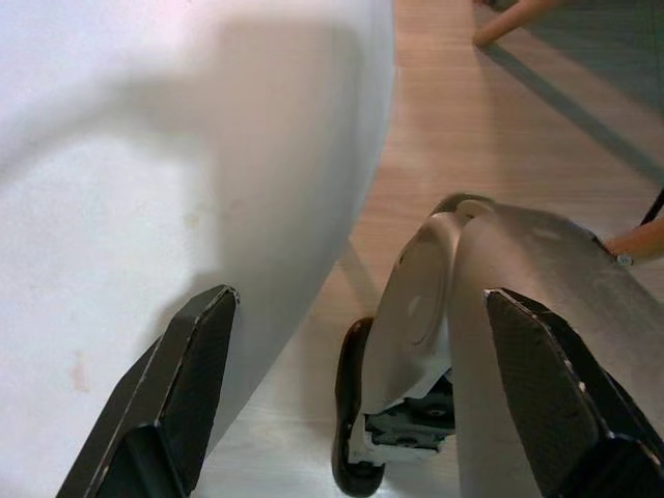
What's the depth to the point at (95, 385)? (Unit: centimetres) 10.3 centimetres or so.
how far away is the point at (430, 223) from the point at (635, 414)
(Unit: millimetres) approx 188 millimetres
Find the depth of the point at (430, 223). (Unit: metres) The depth is 0.253 metres.
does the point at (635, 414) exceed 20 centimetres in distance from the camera No
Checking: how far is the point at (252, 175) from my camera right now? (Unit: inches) Depth: 4.2 inches.
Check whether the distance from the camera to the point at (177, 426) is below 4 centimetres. No
